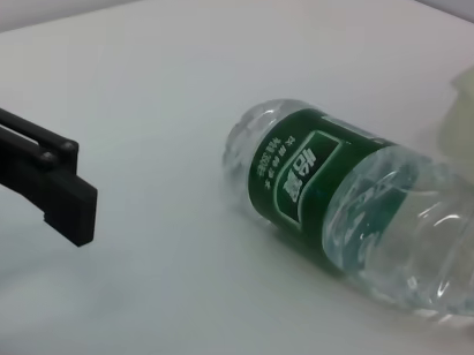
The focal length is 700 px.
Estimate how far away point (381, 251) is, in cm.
28.8
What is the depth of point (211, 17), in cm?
65.4
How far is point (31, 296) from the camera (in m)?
0.347
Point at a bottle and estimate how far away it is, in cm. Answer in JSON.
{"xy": [413, 233], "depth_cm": 28.0}
